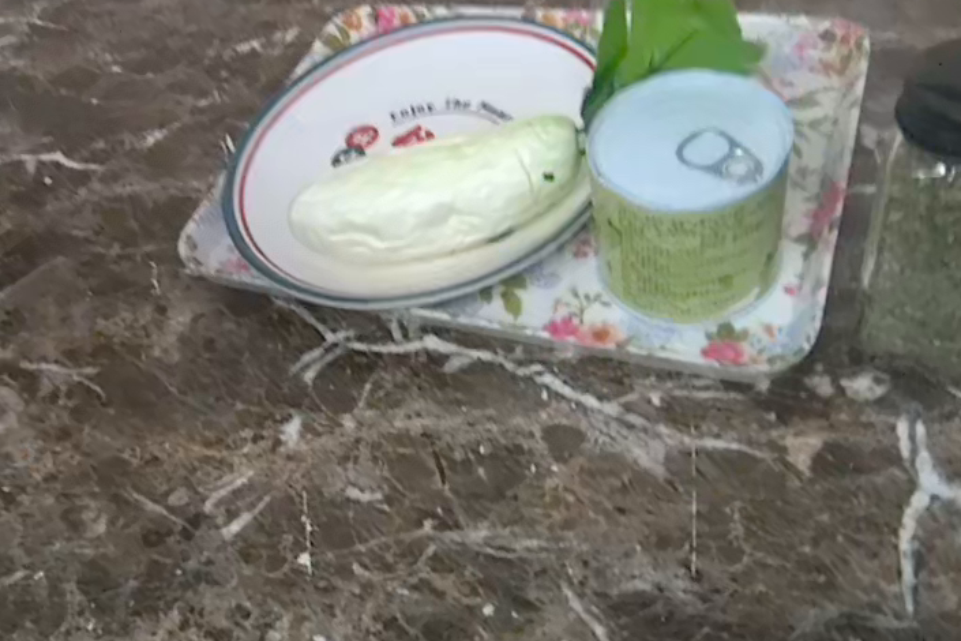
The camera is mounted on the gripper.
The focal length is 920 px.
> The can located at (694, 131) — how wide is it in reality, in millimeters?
approx. 66 millimeters
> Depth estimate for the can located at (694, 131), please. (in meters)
approx. 0.345 meters
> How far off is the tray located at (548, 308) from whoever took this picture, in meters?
approx. 0.390 meters
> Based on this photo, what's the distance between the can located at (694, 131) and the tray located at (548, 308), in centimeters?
approx. 8.9 centimeters
